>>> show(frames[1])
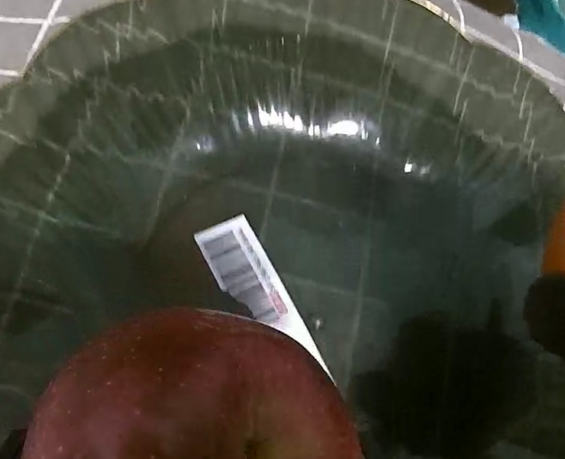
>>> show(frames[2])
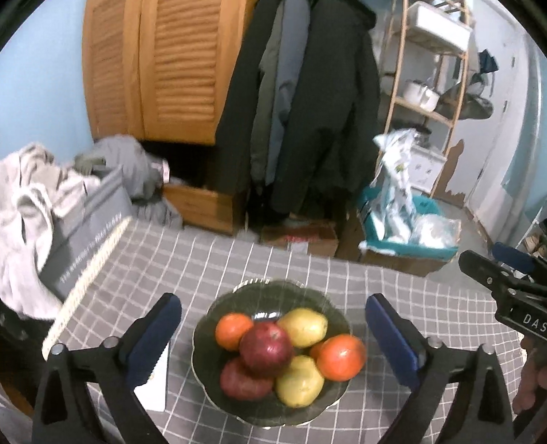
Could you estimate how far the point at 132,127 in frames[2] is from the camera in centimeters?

70.5 cm

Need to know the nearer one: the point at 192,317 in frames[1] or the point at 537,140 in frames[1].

the point at 192,317 in frames[1]

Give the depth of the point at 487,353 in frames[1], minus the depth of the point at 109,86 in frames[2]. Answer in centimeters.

-43.0 cm

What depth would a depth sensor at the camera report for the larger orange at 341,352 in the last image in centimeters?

23.3 cm

